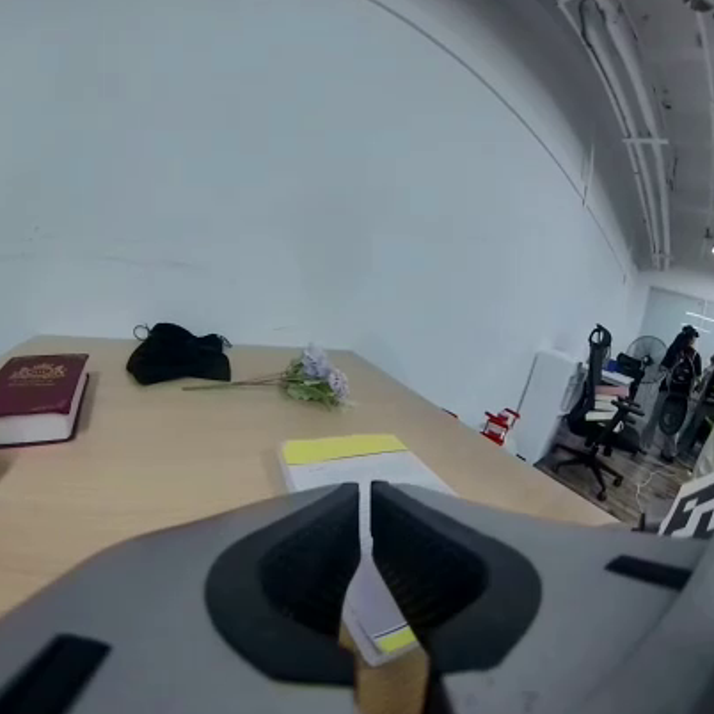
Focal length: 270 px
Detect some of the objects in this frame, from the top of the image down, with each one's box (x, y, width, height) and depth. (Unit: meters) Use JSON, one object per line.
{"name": "black drawstring pouch", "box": [126, 323, 105, 62], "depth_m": 0.514}
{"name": "black office chair", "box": [554, 325, 89, 176], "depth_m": 1.512}
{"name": "red metal object", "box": [481, 409, 39, 37], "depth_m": 1.141}

